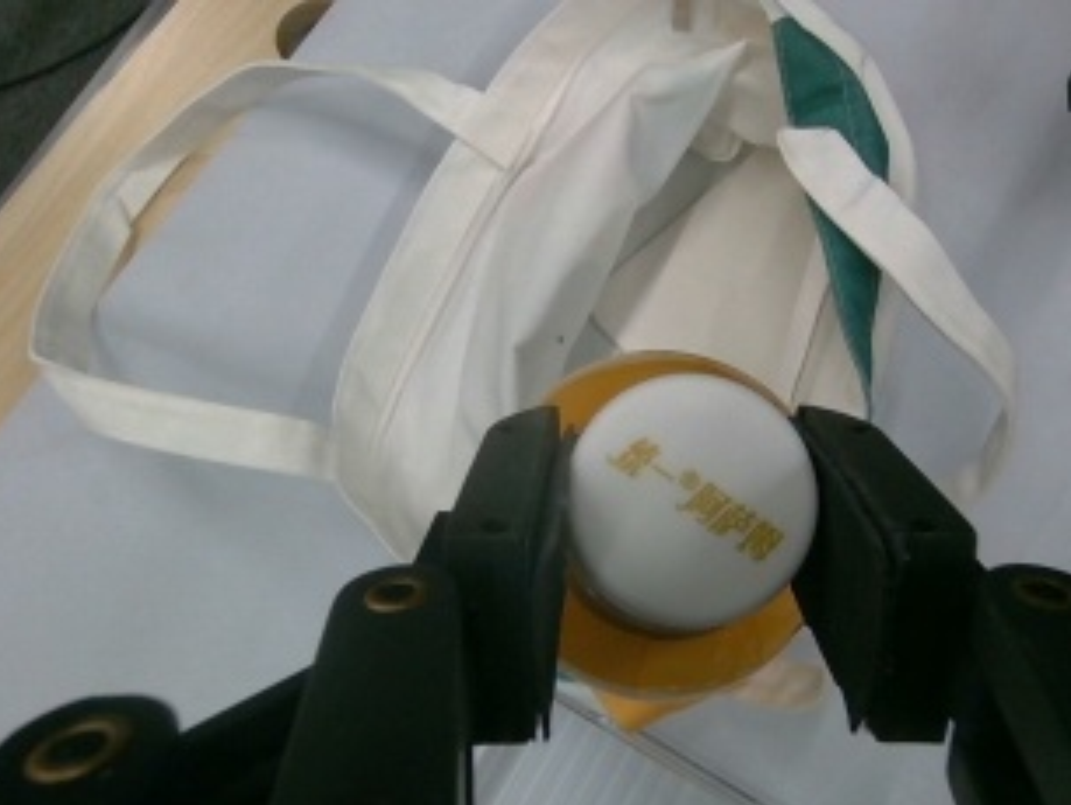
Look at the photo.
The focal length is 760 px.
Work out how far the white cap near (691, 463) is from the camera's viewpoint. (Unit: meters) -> 0.092
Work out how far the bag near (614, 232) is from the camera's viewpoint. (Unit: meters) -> 0.316
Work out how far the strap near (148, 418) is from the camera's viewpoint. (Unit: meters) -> 0.301
